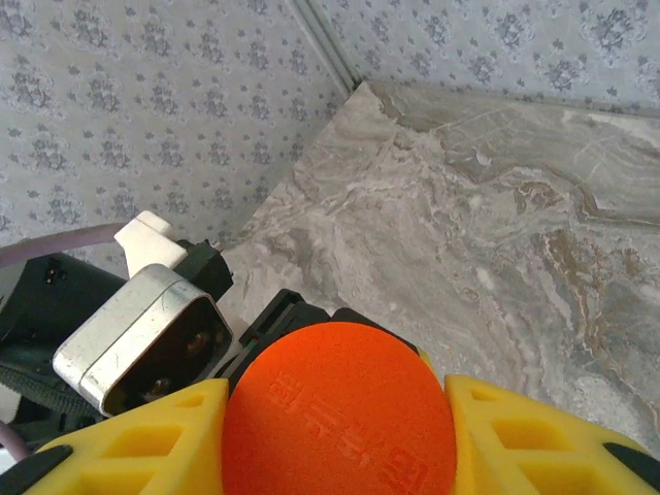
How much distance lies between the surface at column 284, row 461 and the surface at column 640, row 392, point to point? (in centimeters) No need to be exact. 39
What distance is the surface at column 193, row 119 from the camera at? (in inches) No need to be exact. 27
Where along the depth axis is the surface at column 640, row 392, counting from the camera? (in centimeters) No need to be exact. 34
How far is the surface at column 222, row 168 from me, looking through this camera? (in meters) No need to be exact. 0.75
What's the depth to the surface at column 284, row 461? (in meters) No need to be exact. 0.07
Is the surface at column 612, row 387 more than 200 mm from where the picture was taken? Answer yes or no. Yes.
